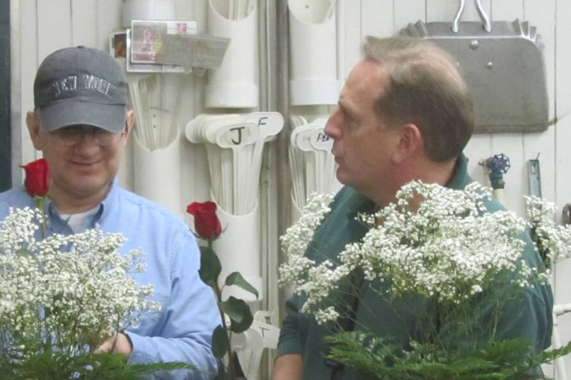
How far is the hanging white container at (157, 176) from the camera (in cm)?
530.1
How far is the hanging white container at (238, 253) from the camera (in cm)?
534.2
